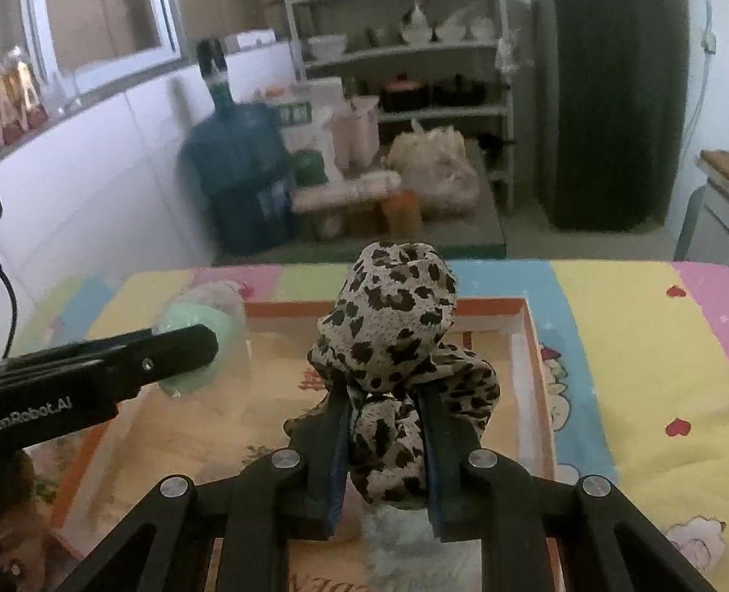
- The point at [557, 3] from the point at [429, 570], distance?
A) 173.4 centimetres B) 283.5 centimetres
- A
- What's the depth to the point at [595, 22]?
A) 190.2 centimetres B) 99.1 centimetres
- B
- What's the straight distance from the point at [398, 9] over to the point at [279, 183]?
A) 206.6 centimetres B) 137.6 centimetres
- B
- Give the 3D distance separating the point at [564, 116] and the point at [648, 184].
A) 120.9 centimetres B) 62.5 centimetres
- B
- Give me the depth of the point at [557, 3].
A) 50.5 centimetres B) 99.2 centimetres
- B
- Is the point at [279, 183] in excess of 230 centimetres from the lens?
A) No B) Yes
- A
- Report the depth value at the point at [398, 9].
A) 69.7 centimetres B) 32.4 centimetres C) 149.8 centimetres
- C
